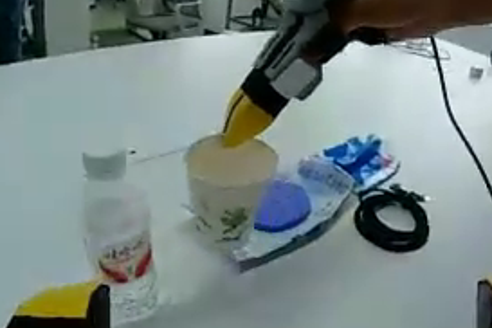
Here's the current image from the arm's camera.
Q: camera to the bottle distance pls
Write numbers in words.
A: Twenty-four centimetres
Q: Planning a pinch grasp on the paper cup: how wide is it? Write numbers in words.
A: Six centimetres
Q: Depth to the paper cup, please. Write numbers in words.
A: Twenty-seven centimetres
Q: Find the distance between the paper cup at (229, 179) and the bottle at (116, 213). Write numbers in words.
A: Nine centimetres
